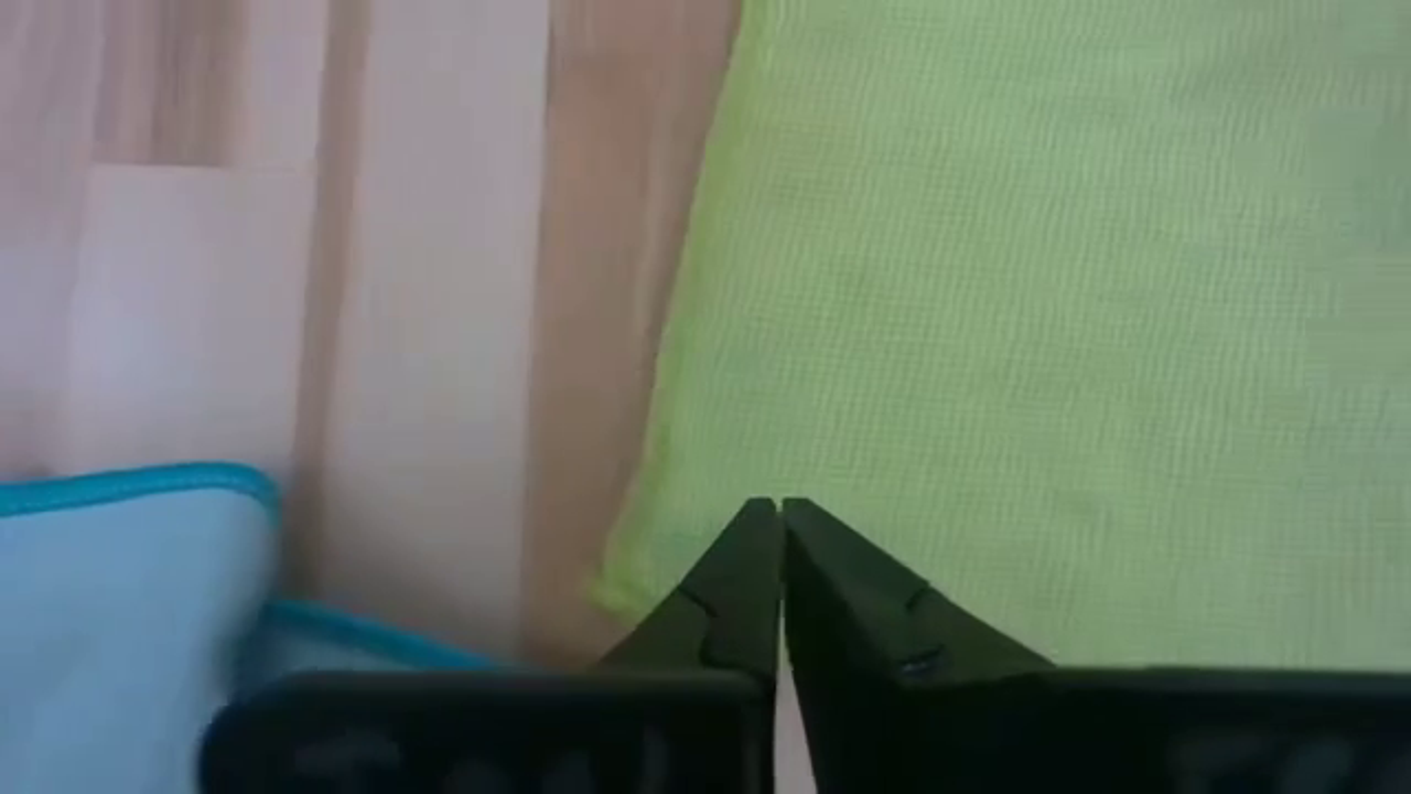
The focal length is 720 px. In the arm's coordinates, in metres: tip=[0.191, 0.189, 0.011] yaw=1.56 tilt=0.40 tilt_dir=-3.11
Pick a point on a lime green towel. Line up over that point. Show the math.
Lime green towel: pixel (1041, 323)
Going straight down, the gripper lands at: (766, 504)
Offset right in the picture ≈ 0.054 m
Offset up in the picture ≈ 0.035 m
Picture right, in the arm's axes = (cos(yaw), sin(yaw)) = (cos(1.56), sin(1.56)) = (0.011, 1.000)
Picture up, in the arm's axes = (-sin(yaw), cos(yaw)) = (-1.000, 0.011)
Move = offset right · picture right + offset up · picture up = 0.054 · (0.011, 1.000) + 0.035 · (-1.000, 0.011) = (-0.034, 0.054) m
Target = tip + move = (0.191, 0.189) + (-0.034, 0.054) = (0.157, 0.243) m
Distance to move = √((-0.034)² + 0.054²) = 0.064 m
Already lined up (within 0.02 m)? 0.064 ≥ 0.02, so no
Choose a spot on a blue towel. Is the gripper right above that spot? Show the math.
Blue towel: pixel (144, 629)
Going straight down, the gripper lands at: (766, 504)
Offset right in the picture ≈ -0.106 m
Offset up in the picture ≈ -0.020 m
Picture right, in the arm's axes = (cos(yaw), sin(yaw)) = (cos(1.56), sin(1.56)) = (0.011, 1.000)
Picture up, in the arm's axes = (-sin(yaw), cos(yaw)) = (-1.000, 0.011)
Move = offset right · picture right + offset up · picture up = -0.106 · (0.011, 1.000) + (-0.020) · (-1.000, 0.011) = (0.019, -0.106) m
Target = tip + move = (0.191, 0.189) + (0.019, -0.106) = (0.210, 0.083) m
Distance to move = √(0.019² + (-0.106)²) = 0.108 m
Lined up (within 0.02 m)? 0.108 ≥ 0.02, so no
